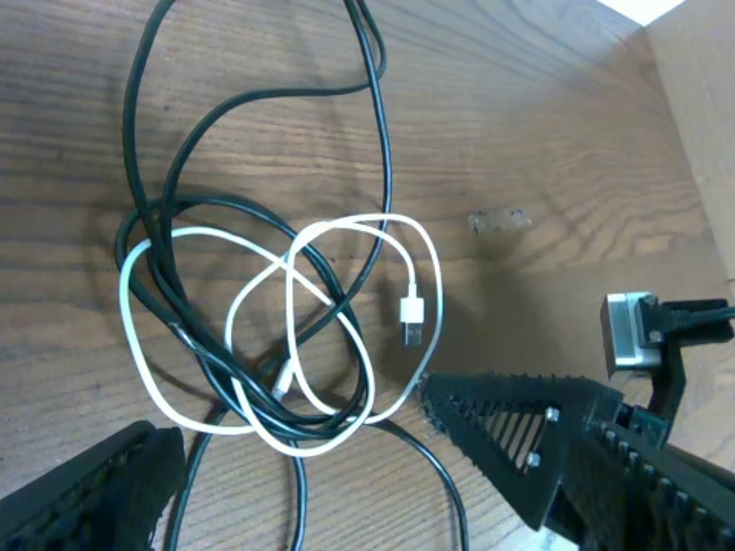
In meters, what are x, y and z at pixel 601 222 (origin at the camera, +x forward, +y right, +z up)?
(0.504, 0.240, 0.054)

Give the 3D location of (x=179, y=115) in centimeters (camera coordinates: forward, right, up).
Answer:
(25.3, -9.5, 8.1)

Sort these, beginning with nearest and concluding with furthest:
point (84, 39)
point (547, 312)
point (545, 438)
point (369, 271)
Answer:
point (545, 438), point (84, 39), point (369, 271), point (547, 312)

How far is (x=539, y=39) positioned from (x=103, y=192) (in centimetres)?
47.8

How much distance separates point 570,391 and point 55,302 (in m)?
0.213

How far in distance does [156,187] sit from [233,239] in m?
0.042

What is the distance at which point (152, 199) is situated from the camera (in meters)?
0.233

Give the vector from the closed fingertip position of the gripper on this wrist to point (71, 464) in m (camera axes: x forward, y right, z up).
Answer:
(-0.022, -0.044, 0.006)

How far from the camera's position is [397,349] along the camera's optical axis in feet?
0.986

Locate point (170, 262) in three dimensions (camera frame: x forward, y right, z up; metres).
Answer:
(0.224, -0.088, 0.006)

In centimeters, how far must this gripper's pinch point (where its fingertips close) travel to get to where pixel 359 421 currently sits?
16.7

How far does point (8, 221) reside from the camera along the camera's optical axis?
0.197 m

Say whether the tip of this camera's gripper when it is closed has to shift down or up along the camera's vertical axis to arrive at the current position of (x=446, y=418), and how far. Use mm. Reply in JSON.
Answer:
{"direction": "down", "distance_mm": 36}

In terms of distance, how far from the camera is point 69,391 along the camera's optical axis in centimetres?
19.6

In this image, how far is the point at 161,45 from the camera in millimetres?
256

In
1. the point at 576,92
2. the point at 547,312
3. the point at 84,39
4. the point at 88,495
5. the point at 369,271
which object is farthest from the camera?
the point at 576,92

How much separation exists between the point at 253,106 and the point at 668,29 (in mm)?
736

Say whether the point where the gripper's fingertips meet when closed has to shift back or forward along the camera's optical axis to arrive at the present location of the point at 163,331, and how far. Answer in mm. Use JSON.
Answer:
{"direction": "forward", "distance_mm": 127}

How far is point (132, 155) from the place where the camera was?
23.0cm

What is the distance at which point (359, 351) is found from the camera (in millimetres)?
278

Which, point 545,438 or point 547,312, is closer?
point 545,438

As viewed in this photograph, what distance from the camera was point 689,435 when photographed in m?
0.508

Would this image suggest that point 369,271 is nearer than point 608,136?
Yes

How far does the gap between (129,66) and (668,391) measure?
29.9 centimetres

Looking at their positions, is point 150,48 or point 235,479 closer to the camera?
point 235,479

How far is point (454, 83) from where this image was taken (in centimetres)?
40.6

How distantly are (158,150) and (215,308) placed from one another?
0.081 metres
